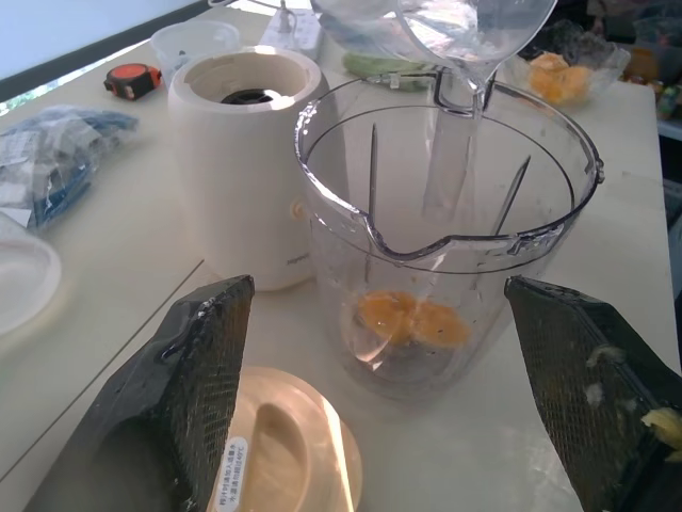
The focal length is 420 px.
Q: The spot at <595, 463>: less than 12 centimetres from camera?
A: yes
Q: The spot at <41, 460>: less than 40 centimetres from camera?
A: yes
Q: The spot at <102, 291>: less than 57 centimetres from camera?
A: yes
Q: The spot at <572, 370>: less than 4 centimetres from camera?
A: no
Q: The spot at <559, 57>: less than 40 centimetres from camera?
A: no
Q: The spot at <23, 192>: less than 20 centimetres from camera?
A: no
